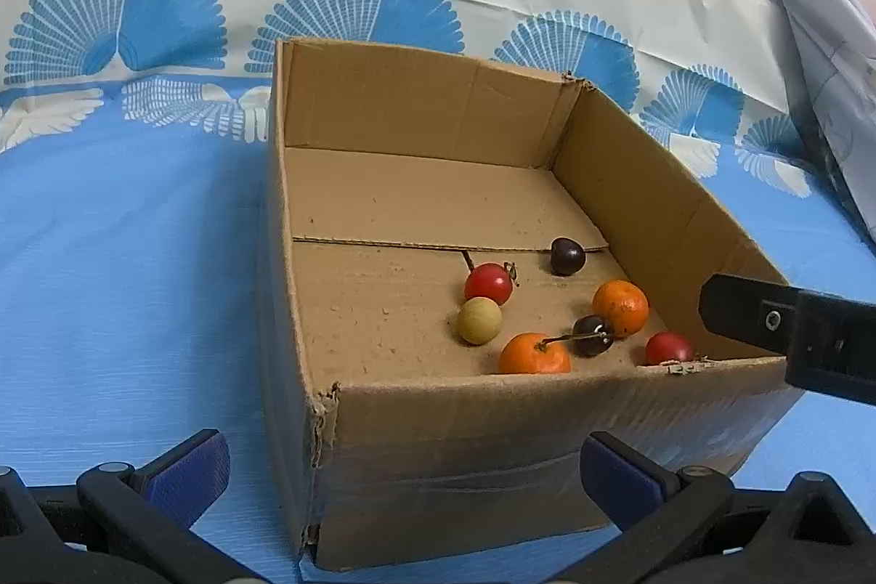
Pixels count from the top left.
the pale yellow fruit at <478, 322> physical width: 0.027 m
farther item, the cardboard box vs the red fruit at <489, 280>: the cardboard box
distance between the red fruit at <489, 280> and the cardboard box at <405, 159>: 0.187 m
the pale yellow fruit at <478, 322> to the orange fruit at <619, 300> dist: 0.101 m
